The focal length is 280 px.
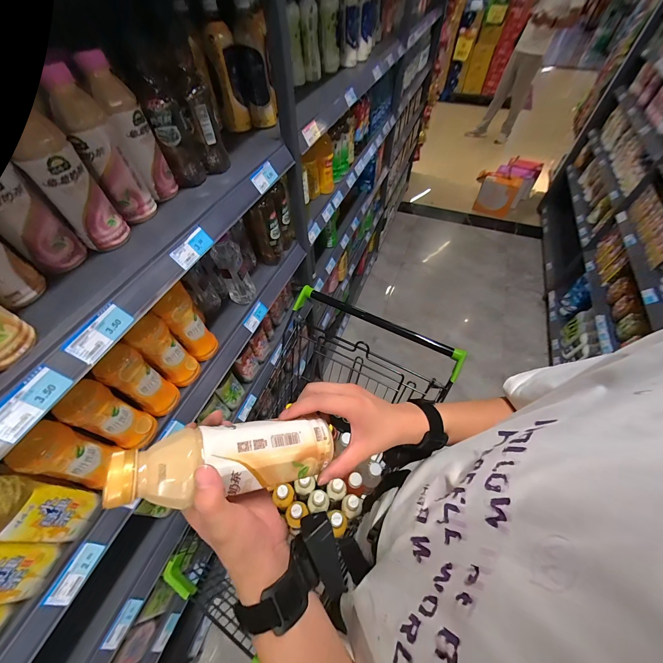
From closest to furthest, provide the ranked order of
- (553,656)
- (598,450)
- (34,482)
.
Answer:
(553,656) < (598,450) < (34,482)

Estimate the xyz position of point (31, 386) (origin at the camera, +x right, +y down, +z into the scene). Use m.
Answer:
(-0.338, 0.062, 0.320)

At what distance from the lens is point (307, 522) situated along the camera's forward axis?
11.61 inches

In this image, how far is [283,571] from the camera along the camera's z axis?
0.26 metres

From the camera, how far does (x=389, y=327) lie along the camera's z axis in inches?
32.43

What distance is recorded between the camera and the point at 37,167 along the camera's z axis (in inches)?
13.76

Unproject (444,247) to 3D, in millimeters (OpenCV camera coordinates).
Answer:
(992, -733, 2490)

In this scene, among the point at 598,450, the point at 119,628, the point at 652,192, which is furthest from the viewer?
the point at 652,192

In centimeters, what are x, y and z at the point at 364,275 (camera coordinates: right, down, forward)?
(27.0, -45.9, 234.5)

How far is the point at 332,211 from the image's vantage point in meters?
1.07

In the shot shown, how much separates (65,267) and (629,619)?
64.7cm

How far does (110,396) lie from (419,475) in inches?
19.03

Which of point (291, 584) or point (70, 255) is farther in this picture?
point (70, 255)

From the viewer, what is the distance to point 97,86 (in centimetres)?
40.1

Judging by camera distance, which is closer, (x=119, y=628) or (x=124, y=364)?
(x=124, y=364)

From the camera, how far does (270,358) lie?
3.132 feet

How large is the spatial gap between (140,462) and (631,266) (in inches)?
85.72

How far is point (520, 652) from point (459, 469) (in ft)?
0.57

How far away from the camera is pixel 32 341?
0.34 m

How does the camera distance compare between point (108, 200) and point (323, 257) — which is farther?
point (323, 257)

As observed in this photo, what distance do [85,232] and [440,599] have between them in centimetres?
60.1

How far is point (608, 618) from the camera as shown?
0.14 meters

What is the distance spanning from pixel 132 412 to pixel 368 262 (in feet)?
6.84
